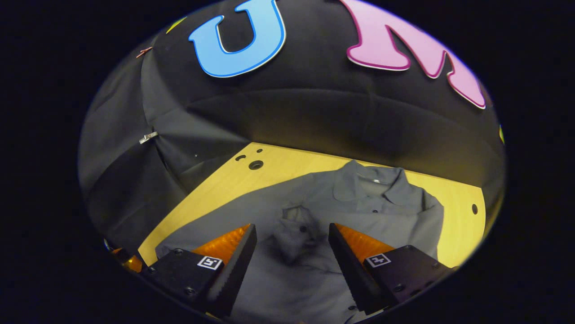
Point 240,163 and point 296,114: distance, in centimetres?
28.8 cm

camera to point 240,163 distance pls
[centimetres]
51.5 cm

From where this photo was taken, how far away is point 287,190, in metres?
0.361 m

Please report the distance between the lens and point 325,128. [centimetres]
37.8 cm

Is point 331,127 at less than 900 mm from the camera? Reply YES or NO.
YES

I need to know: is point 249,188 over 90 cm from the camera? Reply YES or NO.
NO

